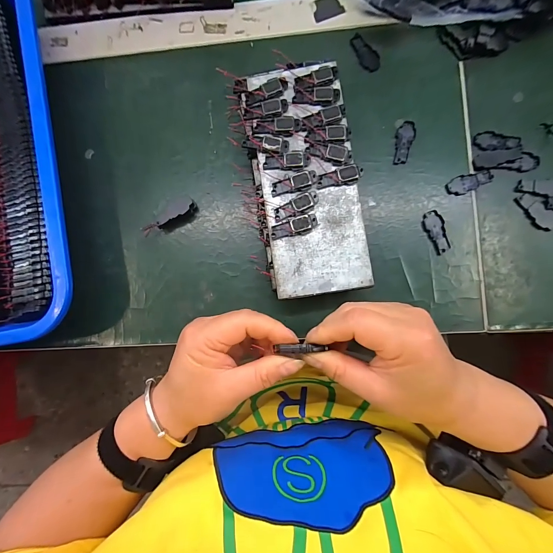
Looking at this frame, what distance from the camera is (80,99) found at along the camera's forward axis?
305mm

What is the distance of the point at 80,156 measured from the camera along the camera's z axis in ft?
0.971

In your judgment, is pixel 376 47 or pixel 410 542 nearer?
pixel 410 542

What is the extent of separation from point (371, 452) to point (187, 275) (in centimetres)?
21.1

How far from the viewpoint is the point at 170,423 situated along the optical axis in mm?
210

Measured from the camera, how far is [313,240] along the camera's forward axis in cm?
25.5

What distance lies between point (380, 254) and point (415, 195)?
63mm

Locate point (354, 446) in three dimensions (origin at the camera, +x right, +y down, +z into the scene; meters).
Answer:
(0.060, 0.132, 0.224)

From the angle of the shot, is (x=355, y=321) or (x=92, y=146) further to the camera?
(x=92, y=146)

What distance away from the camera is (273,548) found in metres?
0.169

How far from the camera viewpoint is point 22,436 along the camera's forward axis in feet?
3.431

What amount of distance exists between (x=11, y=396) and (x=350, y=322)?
1.328 meters

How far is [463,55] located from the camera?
11.86 inches

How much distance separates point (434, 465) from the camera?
224 mm

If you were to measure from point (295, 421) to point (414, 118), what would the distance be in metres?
0.303

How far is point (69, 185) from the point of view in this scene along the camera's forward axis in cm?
29.0

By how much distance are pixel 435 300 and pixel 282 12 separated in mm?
315

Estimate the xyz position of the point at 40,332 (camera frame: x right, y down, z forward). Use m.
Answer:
(-0.195, 0.046, 0.231)

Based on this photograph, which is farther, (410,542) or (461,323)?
(461,323)

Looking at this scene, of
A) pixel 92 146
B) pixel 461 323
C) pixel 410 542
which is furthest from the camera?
pixel 92 146

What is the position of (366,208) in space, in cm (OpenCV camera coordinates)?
(8.3, -6.2, 28.5)

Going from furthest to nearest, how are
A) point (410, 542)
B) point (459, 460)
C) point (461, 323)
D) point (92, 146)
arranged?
point (92, 146), point (461, 323), point (459, 460), point (410, 542)

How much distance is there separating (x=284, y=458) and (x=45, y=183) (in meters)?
0.296
